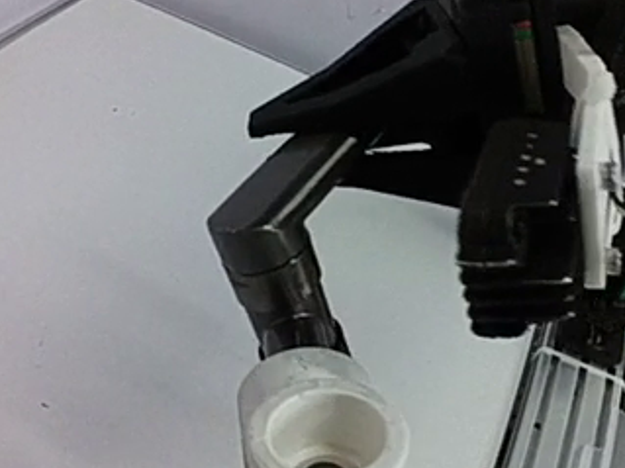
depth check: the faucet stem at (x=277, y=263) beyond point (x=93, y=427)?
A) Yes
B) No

B) No

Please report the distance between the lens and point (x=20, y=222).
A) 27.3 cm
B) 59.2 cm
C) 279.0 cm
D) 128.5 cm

B) 59.2 cm

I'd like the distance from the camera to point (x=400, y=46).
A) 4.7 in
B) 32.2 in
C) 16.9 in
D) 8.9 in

D) 8.9 in

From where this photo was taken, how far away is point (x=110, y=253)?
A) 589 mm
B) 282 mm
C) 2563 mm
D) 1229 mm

A) 589 mm

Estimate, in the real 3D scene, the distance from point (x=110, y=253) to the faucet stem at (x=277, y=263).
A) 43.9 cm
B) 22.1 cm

A) 43.9 cm

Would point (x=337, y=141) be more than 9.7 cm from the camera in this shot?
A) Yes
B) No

A) Yes

